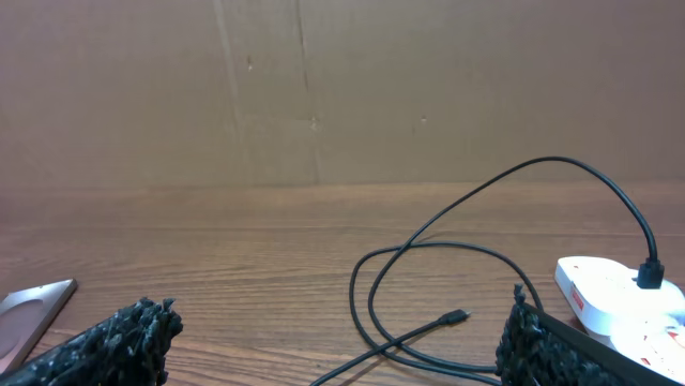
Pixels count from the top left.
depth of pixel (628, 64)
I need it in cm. 49.5 cm
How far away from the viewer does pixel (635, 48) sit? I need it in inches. 19.1 in
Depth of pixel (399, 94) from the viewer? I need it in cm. 57.2 cm
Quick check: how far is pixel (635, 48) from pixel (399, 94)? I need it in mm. 332 mm
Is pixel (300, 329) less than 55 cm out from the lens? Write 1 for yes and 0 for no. 1
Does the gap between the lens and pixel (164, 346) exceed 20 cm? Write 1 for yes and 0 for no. 0
